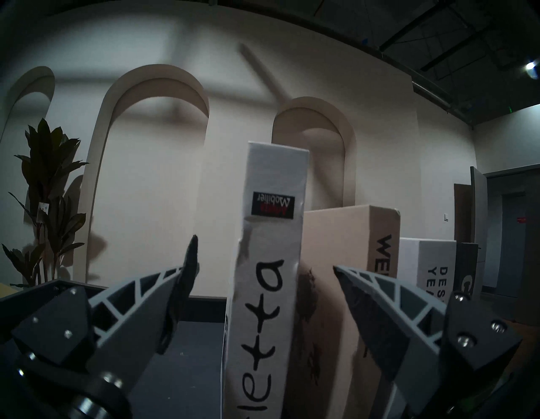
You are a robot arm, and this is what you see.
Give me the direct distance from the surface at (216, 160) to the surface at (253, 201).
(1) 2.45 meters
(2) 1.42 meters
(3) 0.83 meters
(2) 1.42 meters
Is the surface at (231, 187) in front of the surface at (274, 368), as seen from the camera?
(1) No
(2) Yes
(1) No
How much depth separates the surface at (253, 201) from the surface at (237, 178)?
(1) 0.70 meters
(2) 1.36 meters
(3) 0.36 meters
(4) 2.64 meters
(2) 1.36 meters
